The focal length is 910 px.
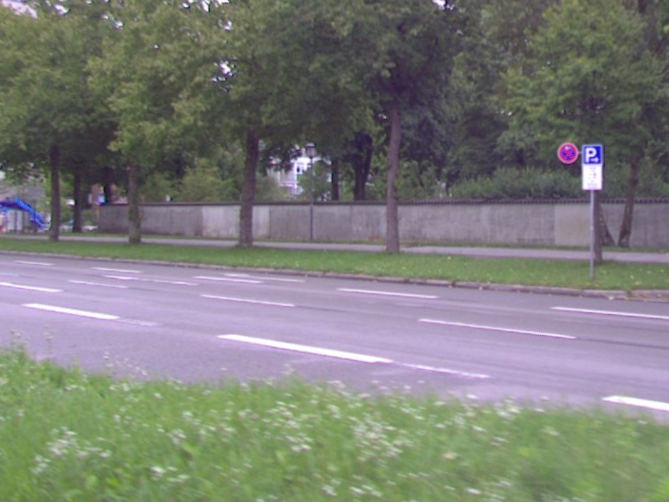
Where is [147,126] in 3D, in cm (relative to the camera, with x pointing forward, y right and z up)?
(3696, -707, 476)

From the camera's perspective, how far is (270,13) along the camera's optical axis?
87.5 feet

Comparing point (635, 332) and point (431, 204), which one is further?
point (431, 204)

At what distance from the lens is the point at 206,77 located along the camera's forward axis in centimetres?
3021

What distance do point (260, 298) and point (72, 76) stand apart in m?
22.6

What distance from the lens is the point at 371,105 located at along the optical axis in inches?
1216

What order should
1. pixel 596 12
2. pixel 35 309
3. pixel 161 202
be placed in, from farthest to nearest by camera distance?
1. pixel 161 202
2. pixel 596 12
3. pixel 35 309

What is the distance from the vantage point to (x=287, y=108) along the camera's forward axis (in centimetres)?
3000

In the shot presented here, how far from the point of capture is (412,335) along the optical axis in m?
11.6

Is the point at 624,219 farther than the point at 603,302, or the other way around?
the point at 624,219

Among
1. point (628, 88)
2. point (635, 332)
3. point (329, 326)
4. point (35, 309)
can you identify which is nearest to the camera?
point (635, 332)

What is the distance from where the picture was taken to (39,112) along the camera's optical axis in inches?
1507

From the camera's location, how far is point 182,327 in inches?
504

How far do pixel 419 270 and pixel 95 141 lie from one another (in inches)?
934

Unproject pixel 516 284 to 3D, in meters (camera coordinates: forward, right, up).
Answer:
(19.90, 4.04, -0.75)

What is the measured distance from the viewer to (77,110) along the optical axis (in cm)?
3771

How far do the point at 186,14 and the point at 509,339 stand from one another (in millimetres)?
25477

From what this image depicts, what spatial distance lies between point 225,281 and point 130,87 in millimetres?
11268

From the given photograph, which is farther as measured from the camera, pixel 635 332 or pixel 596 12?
pixel 596 12

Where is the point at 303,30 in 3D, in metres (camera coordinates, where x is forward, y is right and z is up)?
(26.16, -0.83, 6.12)

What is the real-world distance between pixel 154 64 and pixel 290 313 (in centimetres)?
1884

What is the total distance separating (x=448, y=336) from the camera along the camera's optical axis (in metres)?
11.5

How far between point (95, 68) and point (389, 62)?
45.6 ft
